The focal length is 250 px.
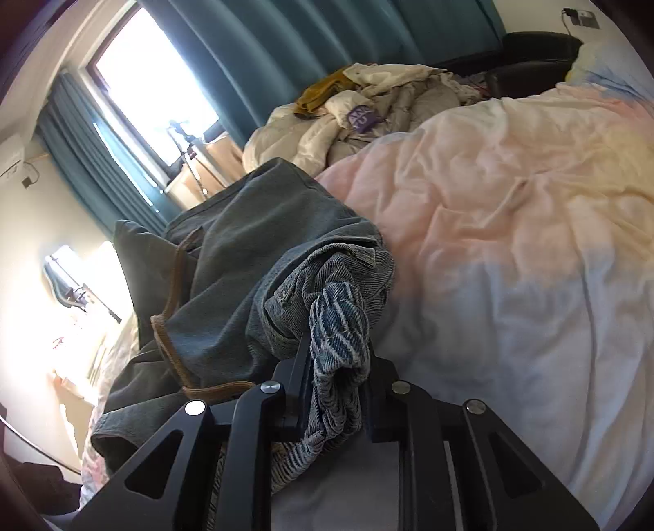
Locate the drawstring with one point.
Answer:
(163,342)

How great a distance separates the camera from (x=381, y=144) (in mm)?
337

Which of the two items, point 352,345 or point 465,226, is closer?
point 352,345

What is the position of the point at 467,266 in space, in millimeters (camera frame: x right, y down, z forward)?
(105, -6, 176)

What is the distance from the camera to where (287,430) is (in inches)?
2.53

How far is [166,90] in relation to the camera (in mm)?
980

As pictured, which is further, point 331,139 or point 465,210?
point 331,139

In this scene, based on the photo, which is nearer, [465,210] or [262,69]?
[465,210]

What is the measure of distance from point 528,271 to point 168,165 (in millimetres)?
1893

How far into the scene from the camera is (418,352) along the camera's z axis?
0.154m

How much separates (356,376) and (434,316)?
102 mm

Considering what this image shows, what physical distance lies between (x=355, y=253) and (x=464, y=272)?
94mm

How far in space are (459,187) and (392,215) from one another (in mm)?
78

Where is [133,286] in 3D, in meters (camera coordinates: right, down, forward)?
(-0.257, 0.016, 0.249)

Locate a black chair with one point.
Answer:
(536,49)

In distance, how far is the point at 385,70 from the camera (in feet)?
2.084

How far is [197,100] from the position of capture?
106.4 centimetres

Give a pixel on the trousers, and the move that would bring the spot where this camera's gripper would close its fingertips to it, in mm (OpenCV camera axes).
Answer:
(245, 262), offset (-87, -49, 109)

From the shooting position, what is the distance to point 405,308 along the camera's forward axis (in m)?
0.181

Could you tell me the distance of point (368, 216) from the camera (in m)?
0.263
